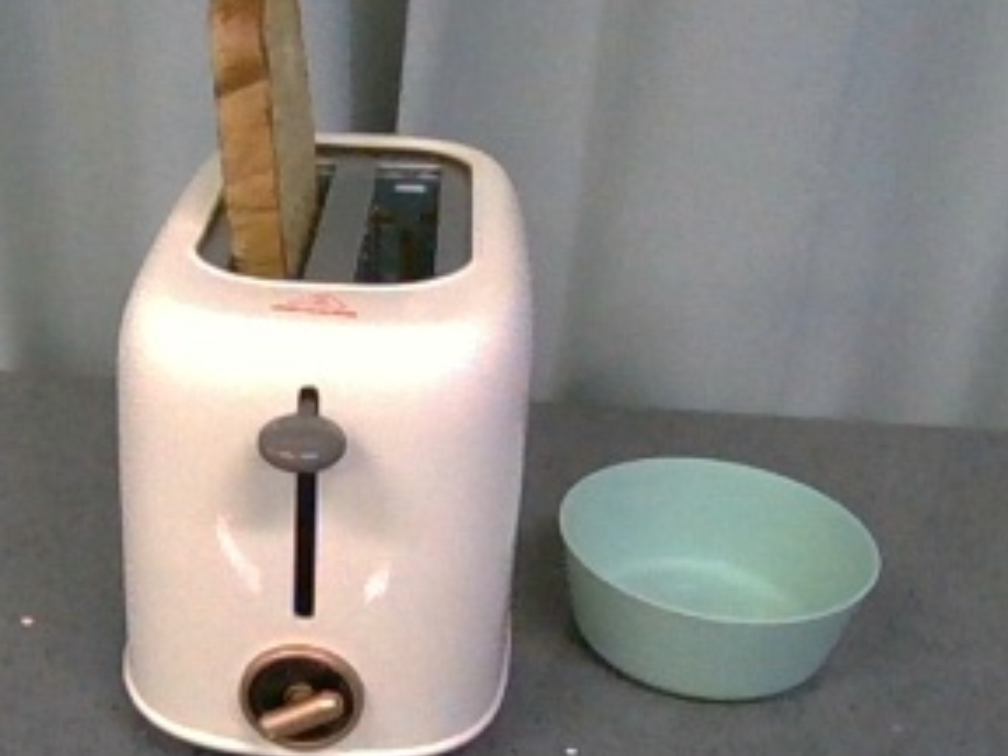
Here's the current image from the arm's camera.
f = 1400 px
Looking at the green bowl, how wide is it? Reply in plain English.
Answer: About 0.115 m, judging by the image.
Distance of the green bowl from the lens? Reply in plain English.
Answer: Looks like 0.583 m.
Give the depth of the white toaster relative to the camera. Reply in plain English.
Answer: Around 0.378 m.
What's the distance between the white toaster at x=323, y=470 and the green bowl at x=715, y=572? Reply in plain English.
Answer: Roughly 0.266 m in a straight line.
